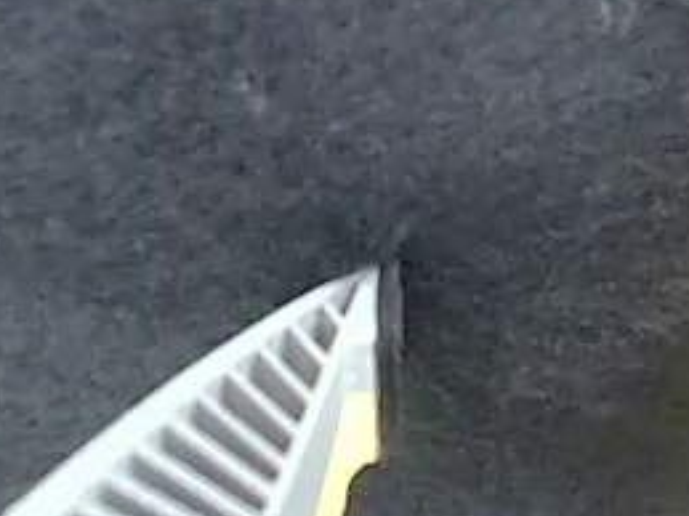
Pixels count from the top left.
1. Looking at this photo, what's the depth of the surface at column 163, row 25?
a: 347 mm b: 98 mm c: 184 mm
b
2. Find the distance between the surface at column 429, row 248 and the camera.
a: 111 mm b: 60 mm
a
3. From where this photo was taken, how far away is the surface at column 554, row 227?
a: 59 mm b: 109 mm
b
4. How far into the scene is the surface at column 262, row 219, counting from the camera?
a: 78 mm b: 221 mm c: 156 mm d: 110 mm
d
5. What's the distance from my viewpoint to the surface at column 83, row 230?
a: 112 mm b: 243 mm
a
